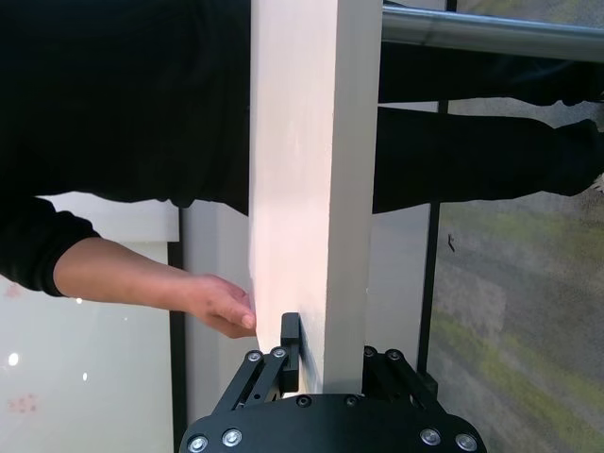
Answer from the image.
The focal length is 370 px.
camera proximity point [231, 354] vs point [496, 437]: Point [496, 437]
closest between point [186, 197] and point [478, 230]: Point [186, 197]
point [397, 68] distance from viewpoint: 616 mm
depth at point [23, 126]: 461 mm
